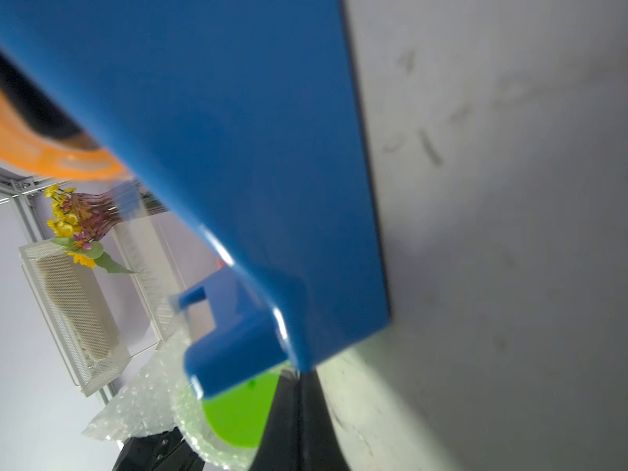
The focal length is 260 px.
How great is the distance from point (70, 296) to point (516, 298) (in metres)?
0.772

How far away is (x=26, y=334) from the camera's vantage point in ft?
2.044

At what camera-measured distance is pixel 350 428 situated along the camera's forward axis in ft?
0.472

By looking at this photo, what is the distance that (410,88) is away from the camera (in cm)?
3.9

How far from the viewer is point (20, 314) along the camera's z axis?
24.42 inches

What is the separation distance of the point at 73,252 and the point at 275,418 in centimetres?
61.8

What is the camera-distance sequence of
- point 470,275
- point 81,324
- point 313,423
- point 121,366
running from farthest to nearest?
1. point 121,366
2. point 81,324
3. point 313,423
4. point 470,275

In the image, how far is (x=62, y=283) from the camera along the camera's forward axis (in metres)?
0.545

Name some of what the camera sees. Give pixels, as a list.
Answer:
- orange roll (5,123)

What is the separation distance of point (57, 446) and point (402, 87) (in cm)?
103.9

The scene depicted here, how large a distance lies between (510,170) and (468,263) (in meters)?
0.014

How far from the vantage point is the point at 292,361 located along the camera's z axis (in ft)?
0.207

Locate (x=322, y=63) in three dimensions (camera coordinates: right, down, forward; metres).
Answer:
(0.001, -0.027, 0.044)

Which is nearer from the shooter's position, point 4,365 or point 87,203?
point 87,203

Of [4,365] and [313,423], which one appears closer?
[313,423]

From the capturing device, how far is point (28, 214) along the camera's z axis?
620mm

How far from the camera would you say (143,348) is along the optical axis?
70.1cm

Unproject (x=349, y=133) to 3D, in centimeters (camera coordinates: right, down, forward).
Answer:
(0.6, -1.7, 4.8)
